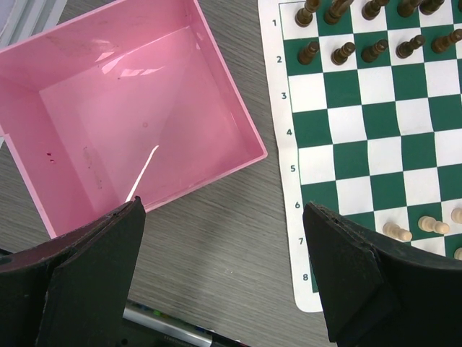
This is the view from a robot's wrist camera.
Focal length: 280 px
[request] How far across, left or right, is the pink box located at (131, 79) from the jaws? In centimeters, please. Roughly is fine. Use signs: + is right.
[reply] -9
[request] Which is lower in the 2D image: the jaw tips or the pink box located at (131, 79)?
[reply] the jaw tips
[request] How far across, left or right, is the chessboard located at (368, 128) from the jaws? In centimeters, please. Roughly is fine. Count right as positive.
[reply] +14
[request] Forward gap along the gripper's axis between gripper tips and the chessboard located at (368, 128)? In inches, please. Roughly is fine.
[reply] 5
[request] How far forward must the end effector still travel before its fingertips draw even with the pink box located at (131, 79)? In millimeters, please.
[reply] 163
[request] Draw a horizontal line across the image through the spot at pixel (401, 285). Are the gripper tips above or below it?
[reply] above
